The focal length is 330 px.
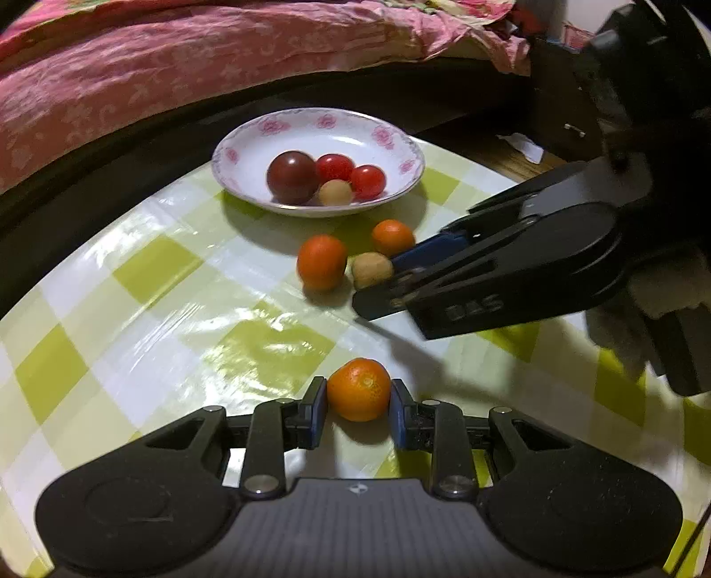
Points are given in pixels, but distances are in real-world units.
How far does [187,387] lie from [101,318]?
8.7cm

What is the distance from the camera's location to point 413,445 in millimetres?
107

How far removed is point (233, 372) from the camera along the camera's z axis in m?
0.167

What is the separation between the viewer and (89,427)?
0.129 metres

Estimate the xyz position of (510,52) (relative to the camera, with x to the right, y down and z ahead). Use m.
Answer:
(0.489, -0.816, 0.734)

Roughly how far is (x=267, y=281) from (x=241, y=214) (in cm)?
7.7

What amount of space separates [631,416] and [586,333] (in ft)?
0.245

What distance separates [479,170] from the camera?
31.7cm

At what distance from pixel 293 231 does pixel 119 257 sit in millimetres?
139

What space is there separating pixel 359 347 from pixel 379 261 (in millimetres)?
53

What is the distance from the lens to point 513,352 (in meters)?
0.193

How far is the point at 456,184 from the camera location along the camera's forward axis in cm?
29.8

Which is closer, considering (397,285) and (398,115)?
(397,285)

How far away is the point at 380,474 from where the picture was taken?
144 millimetres

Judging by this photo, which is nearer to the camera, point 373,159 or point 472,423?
point 472,423

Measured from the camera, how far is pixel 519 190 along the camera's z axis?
16.7cm

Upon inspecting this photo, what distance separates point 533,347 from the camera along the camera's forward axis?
197 mm

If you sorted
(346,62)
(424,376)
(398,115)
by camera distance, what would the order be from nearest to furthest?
(424,376) < (346,62) < (398,115)

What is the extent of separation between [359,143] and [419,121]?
367 mm

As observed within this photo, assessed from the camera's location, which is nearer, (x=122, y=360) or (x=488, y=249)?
(x=488, y=249)

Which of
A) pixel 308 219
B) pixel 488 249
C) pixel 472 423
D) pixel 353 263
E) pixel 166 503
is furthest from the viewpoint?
pixel 308 219

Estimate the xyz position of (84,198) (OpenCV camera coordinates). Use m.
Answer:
(-0.227, -0.091, 0.193)

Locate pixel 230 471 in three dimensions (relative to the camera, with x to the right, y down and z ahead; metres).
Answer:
(-0.060, 0.078, 0.136)
